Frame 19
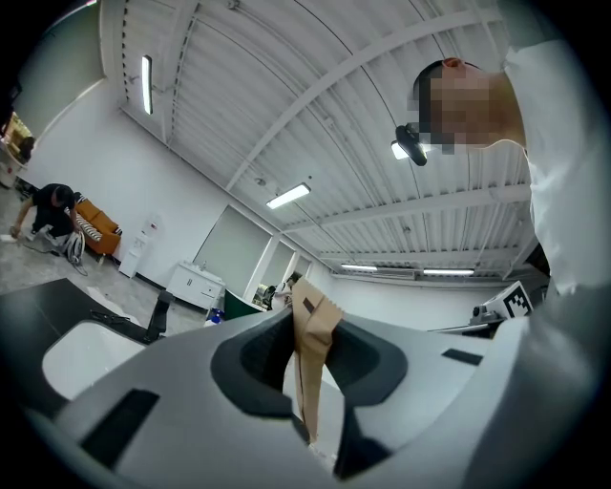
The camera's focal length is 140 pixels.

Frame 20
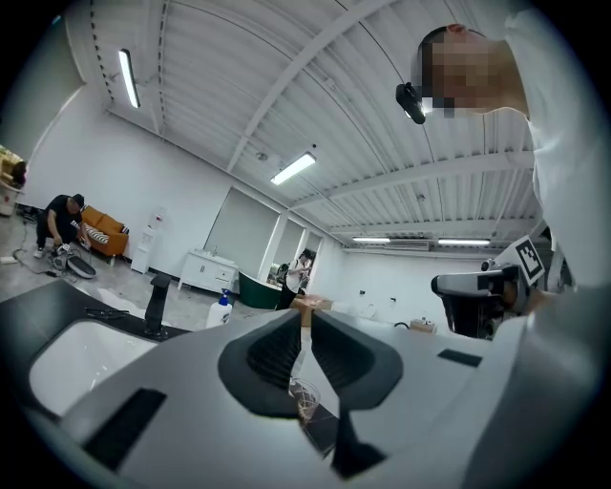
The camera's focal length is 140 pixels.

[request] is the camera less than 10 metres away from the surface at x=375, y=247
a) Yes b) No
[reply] a
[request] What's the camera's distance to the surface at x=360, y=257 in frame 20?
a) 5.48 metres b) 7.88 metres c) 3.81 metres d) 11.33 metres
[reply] a
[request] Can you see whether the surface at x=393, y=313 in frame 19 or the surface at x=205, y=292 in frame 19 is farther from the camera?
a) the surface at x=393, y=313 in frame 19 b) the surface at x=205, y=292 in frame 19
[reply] a
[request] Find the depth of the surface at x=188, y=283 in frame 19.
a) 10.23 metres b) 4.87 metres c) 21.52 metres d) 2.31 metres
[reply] d
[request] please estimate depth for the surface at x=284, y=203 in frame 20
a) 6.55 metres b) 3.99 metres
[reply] b
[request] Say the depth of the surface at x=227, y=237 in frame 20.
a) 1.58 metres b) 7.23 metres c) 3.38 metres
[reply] c
